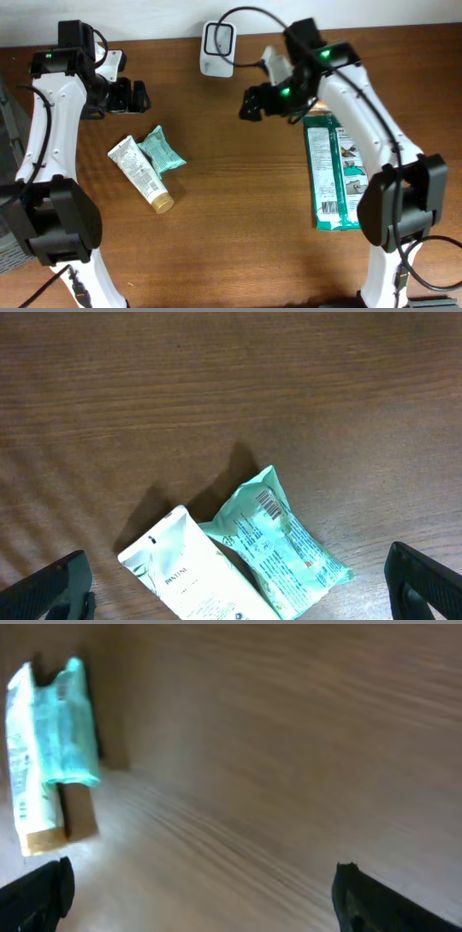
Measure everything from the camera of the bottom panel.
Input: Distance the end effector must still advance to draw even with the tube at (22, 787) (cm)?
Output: Approx. 20.3 centimeters.
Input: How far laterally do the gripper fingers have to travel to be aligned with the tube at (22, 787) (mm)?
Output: Roughly 195 millimeters left.
